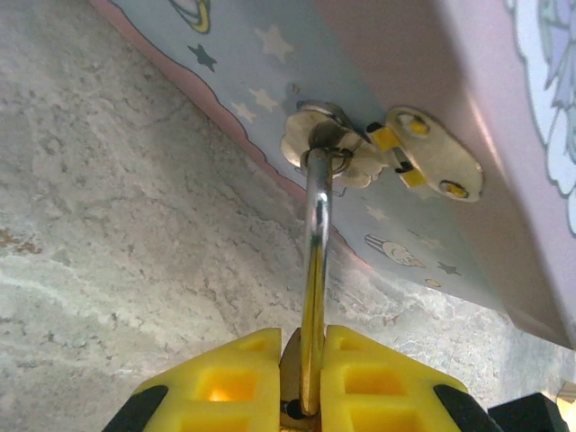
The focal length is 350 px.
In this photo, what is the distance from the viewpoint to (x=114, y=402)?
0.309 ft

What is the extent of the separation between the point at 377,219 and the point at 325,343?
0.111 feet

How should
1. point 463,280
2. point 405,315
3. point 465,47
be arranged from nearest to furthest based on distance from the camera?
1. point 465,47
2. point 463,280
3. point 405,315

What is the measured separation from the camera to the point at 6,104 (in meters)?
0.071

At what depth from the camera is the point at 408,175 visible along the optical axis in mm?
61

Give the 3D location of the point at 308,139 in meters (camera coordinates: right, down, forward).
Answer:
(0.003, -0.014, 0.066)

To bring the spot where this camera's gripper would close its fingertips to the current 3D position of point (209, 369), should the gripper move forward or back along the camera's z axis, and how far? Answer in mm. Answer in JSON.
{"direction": "back", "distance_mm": 22}

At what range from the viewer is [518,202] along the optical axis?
0.052m

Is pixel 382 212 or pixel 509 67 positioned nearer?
pixel 509 67

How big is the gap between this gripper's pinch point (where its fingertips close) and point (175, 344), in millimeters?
37

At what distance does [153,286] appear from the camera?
9.6 cm

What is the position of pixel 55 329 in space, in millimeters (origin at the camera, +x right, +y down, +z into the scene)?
(-56, 27, 83)

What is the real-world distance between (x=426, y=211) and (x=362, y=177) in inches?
0.61

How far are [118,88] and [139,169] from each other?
0.77 inches

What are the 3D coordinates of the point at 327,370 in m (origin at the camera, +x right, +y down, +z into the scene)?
(0.007, 0.030, 0.068)

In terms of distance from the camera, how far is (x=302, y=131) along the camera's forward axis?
0.216 ft

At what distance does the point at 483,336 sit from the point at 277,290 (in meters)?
0.184

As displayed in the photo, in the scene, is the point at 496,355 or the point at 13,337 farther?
the point at 496,355

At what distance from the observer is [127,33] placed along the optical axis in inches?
3.10

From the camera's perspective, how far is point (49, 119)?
7.6 centimetres

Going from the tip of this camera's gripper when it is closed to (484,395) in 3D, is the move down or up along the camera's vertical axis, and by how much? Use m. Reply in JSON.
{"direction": "down", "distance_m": 0.095}

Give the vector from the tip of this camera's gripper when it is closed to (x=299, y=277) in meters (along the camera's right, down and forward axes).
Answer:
(0.001, -0.013, 0.034)

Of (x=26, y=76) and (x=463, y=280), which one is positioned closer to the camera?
(x=26, y=76)

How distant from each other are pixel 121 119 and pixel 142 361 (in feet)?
0.212

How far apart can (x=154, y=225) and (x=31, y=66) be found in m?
0.043

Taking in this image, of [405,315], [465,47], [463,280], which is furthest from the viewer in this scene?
[405,315]

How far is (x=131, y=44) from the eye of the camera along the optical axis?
0.083 metres
